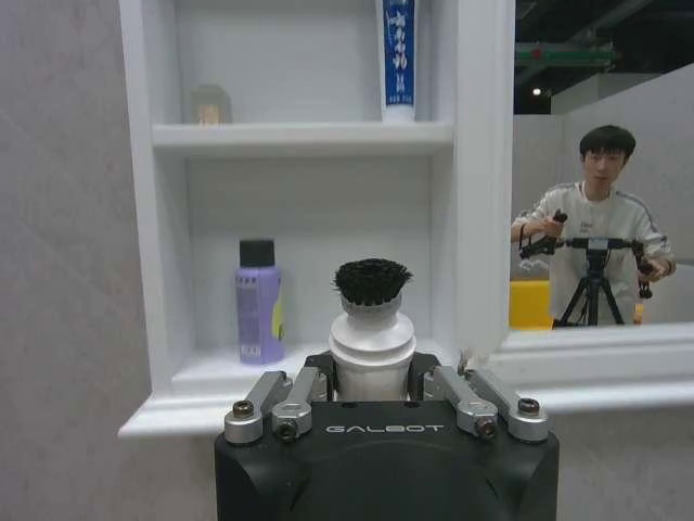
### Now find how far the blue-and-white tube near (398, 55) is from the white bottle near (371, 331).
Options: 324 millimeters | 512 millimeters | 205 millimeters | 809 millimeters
324 millimeters

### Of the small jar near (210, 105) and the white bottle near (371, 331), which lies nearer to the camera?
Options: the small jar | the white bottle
the white bottle

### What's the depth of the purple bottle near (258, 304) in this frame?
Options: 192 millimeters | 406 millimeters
406 millimeters

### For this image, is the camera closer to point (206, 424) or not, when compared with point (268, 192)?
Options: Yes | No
Yes

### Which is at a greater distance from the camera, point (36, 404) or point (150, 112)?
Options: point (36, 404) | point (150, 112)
point (36, 404)

